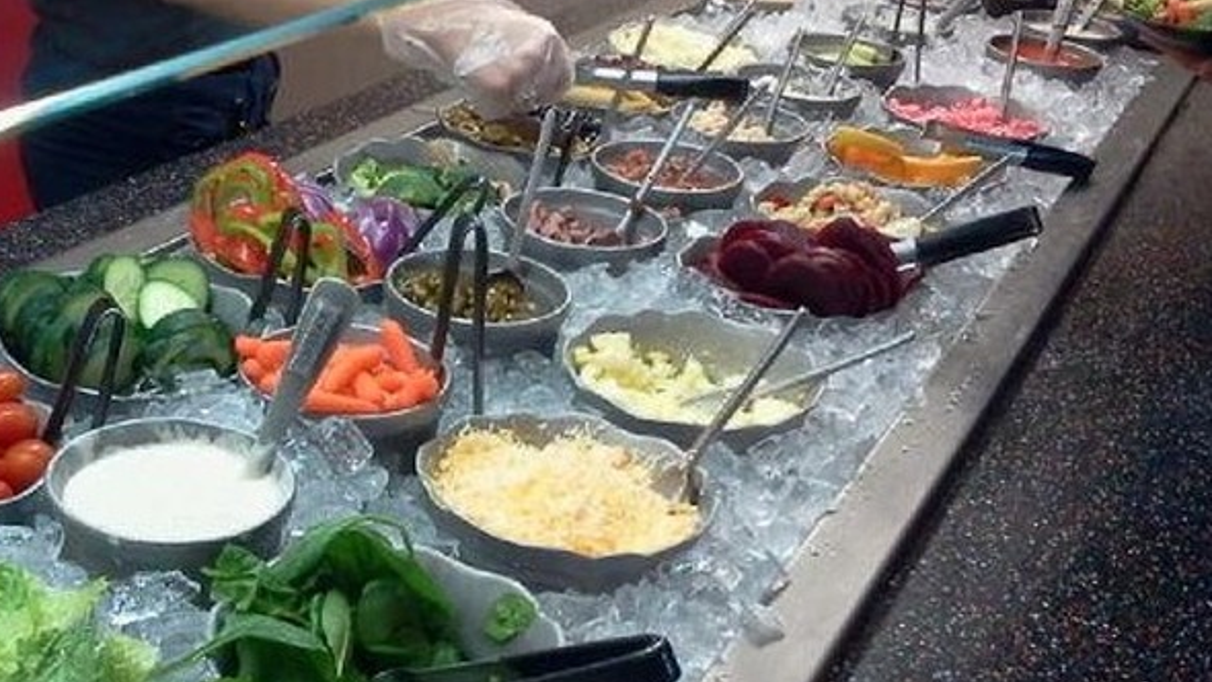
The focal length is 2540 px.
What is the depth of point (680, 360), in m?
1.888
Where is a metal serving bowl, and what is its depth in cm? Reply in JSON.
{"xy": [475, 648], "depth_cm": 145.4}
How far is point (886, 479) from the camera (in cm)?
171.9
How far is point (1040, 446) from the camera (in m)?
1.853
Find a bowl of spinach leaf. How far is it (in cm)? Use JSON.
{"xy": [366, 635], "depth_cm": 142.7}
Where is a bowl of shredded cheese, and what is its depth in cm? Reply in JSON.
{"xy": [561, 500], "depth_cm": 159.1}
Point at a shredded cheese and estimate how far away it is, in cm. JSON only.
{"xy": [561, 494], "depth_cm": 160.1}
